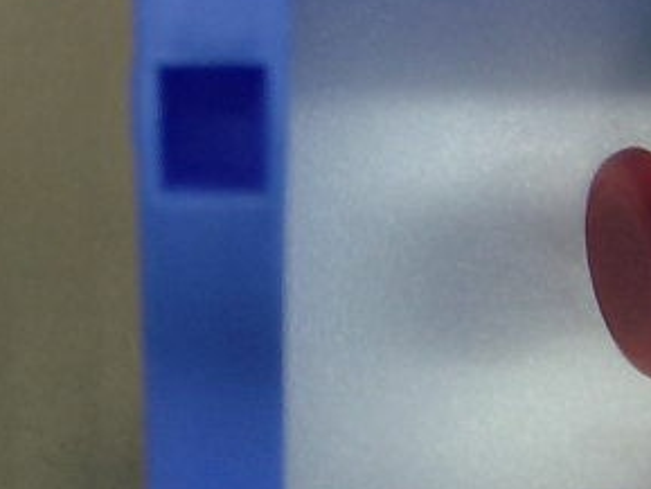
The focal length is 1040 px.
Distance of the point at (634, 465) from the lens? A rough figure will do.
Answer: 22 centimetres.
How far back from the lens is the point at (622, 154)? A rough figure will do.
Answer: 18 centimetres.
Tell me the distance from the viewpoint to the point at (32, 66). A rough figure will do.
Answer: 20 centimetres.
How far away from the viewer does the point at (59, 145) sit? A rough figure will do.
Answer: 21 centimetres.
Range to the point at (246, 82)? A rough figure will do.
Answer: 8 centimetres.
